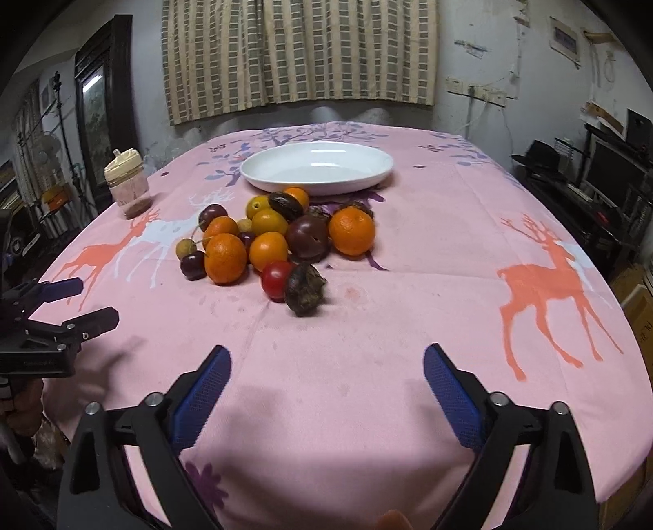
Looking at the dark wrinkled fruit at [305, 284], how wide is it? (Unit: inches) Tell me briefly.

1.2 inches

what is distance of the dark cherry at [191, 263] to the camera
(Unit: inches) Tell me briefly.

Looks like 8.5 inches.

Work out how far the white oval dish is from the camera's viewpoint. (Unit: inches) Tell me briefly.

Maybe 16.7 inches.

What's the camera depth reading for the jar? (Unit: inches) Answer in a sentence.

It's about 12.2 inches away.

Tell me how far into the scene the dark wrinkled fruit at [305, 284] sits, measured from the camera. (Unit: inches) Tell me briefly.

Maybe 7.0 inches.

